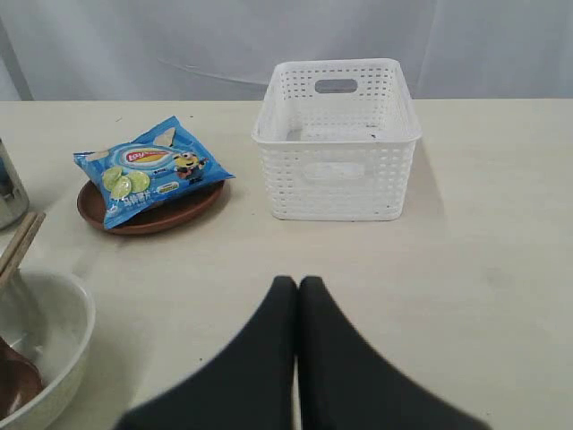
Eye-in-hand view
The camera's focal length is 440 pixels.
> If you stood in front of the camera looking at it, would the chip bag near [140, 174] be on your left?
no
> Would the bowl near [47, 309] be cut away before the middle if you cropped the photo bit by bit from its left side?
yes
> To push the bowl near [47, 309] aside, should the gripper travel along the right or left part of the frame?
left
